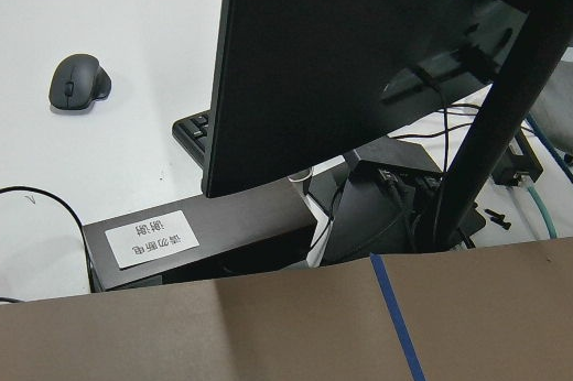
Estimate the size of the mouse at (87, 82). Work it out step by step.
True span ≈ 7.9 cm
Edge pixels: (51, 82), (110, 82)
Span in pixels = 110 - 51 = 59 px
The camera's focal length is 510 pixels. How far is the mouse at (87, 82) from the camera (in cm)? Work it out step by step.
Depth = focal length × true span / span in pixels = 510 × 7.9 / 59 = 68.3 cm
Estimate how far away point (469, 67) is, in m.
0.518
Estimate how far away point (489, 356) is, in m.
0.428
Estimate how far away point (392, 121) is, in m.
0.522
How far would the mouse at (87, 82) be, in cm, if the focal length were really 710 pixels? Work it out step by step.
Depth = focal length × true span / span in pixels = 710 × 7.9 / 59 = 95.1 cm
